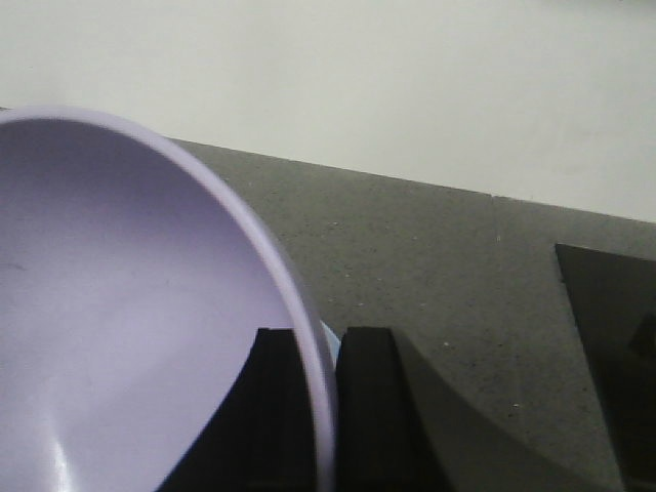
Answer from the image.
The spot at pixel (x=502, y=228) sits 0.594 meters from the camera.
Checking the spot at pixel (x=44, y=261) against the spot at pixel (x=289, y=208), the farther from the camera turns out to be the spot at pixel (x=289, y=208).
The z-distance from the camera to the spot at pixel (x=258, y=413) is 0.081 meters.
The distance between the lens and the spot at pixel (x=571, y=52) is 0.565 meters.
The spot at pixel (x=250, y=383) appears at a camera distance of 0.089 meters.
